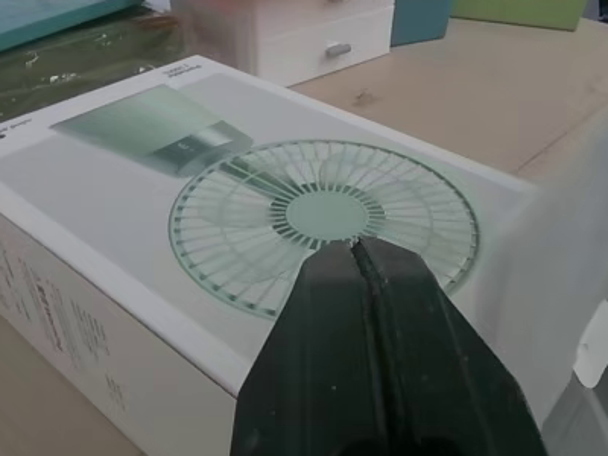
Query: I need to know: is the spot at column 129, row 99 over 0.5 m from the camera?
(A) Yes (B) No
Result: (B) No
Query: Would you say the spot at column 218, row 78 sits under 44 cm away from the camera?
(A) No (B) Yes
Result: (B) Yes
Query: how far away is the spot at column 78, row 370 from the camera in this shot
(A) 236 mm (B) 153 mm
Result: (A) 236 mm
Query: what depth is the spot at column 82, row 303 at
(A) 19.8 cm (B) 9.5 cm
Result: (A) 19.8 cm
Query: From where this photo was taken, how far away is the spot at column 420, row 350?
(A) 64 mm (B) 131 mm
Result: (A) 64 mm
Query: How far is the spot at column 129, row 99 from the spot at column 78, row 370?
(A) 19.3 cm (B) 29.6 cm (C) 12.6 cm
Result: (C) 12.6 cm
